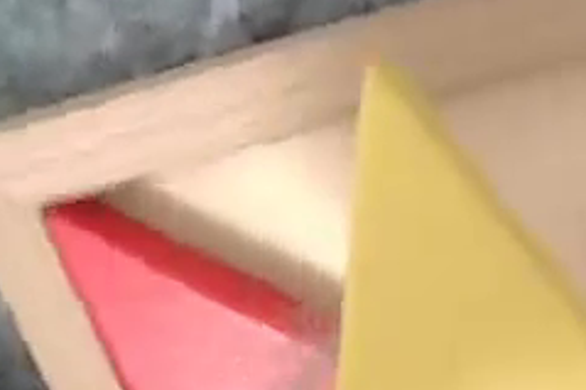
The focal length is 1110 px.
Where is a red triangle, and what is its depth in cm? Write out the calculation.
Pixel: (209, 351)
Edges: (112, 357), (261, 282)
Size in pixels = √((261 - 112)² + (357 - 282)²) = 167 px
Physical size ≈ 2.4 cm
Distance = focal length · physical size / size in pixels = 1110 · 2.4 / 167 = 16.0 cm
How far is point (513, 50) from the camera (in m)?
0.134
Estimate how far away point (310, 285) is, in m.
0.160
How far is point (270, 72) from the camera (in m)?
0.139
